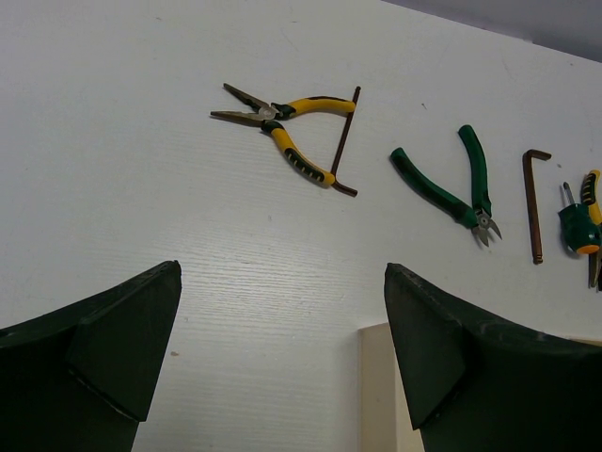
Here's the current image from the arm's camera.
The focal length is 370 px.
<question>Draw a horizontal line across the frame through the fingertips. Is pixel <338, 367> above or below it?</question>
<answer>below</answer>
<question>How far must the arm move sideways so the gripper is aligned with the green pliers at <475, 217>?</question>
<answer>right 20.9 cm</answer>
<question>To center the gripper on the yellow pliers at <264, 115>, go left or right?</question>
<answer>left</answer>
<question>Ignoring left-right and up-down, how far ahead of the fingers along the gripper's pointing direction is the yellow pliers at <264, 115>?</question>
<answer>approximately 27.0 cm</answer>
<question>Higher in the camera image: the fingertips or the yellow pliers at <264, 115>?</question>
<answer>the yellow pliers at <264, 115></answer>
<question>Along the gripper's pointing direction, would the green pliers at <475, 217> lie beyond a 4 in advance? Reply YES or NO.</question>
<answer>YES</answer>
